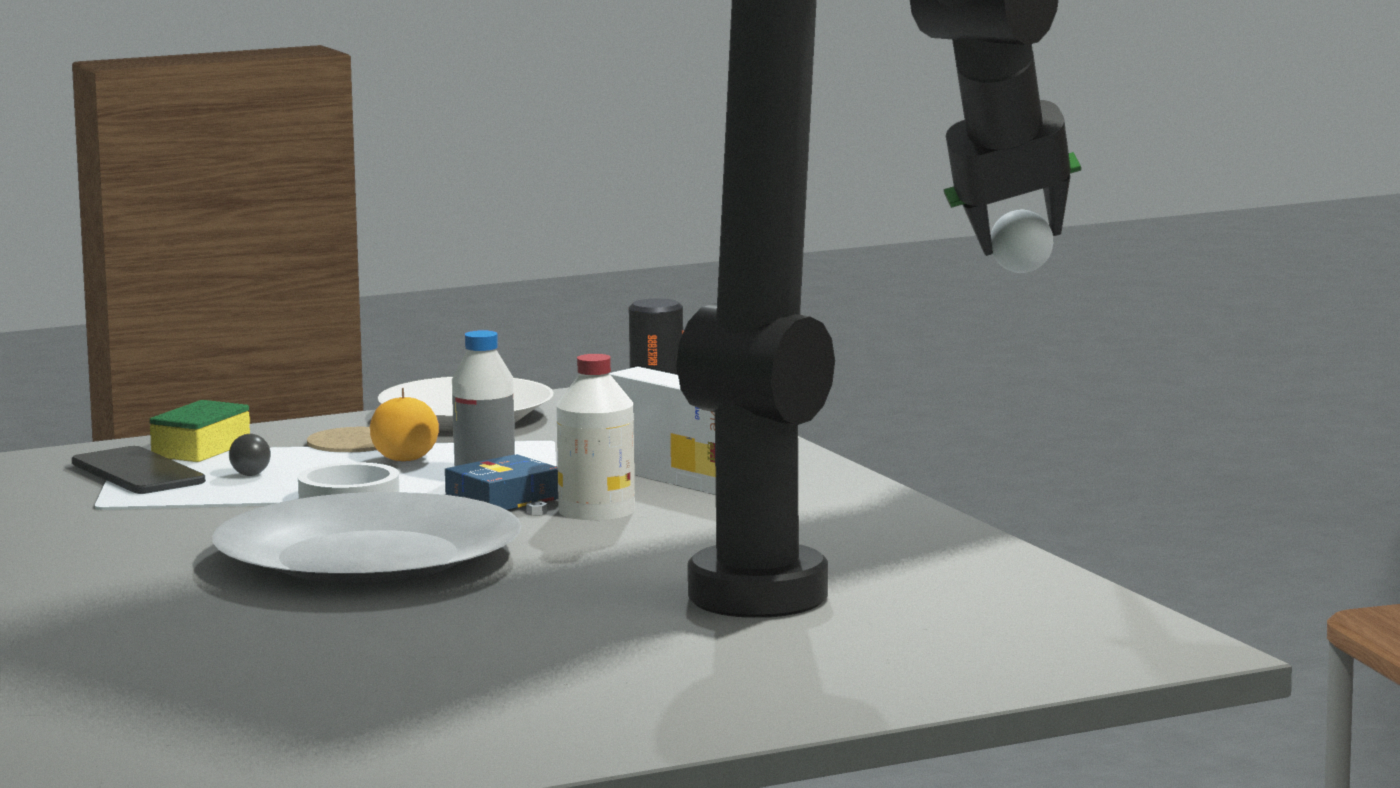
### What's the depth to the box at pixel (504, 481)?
About 305 cm.

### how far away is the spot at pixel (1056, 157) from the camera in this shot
About 295 cm.

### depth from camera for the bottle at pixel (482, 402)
About 312 cm.

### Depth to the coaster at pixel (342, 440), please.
About 330 cm.

